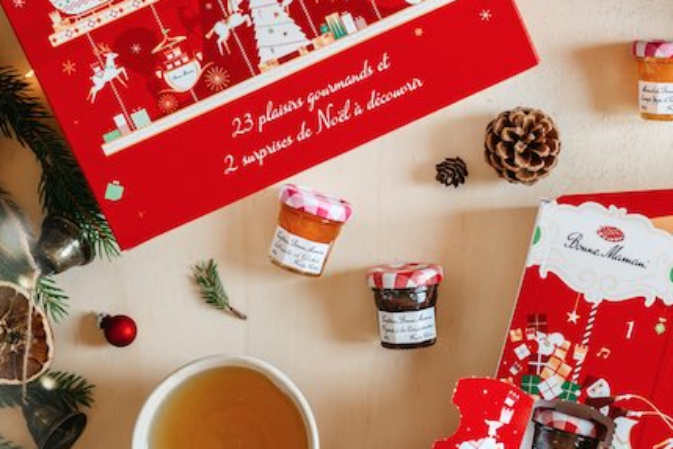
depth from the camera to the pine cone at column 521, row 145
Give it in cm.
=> 87.8 centimeters.
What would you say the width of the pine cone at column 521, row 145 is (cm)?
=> 4.4 centimeters.
